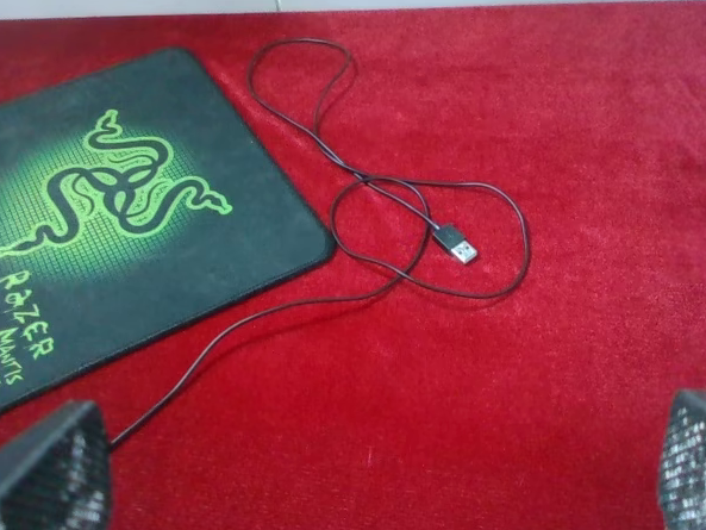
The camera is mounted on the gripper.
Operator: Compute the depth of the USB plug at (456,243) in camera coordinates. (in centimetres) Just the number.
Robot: 45.9
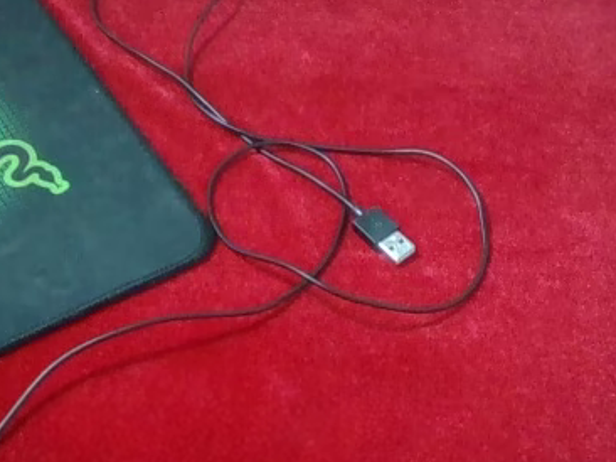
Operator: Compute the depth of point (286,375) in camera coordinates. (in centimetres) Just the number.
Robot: 41.9
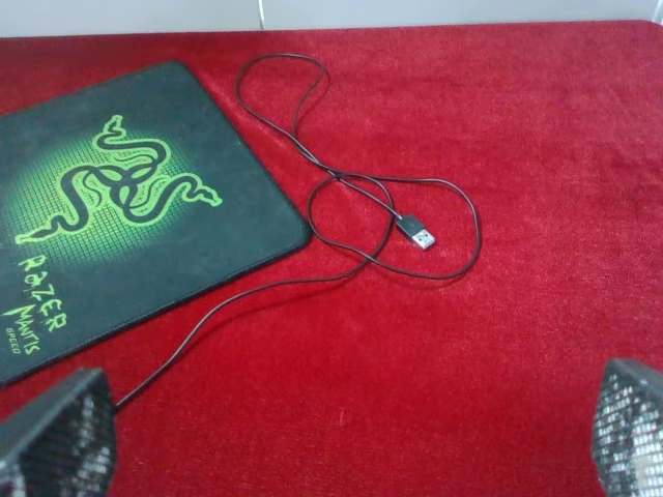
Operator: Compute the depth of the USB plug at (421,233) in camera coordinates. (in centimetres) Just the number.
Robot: 45.9
